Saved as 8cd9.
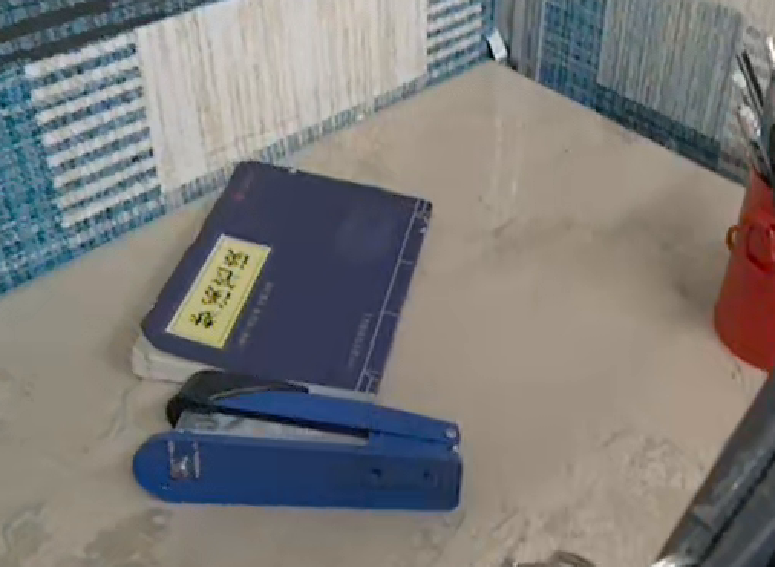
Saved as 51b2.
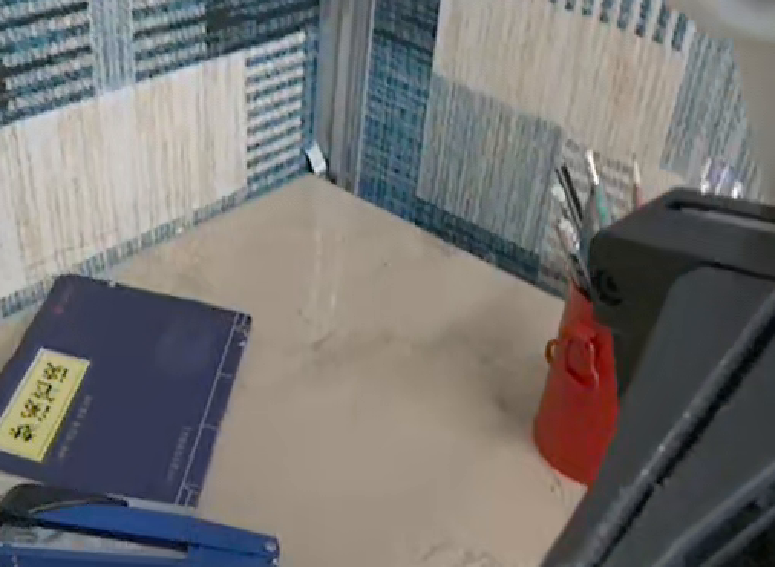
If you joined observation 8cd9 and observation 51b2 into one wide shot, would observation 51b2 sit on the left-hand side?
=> No.
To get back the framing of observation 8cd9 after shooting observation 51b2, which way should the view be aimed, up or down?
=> Down.
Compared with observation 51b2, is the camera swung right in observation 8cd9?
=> No.
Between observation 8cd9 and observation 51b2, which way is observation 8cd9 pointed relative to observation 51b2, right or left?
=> Left.
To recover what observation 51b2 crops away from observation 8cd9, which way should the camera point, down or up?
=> Down.
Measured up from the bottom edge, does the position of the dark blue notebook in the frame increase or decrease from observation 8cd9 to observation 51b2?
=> Decrease.
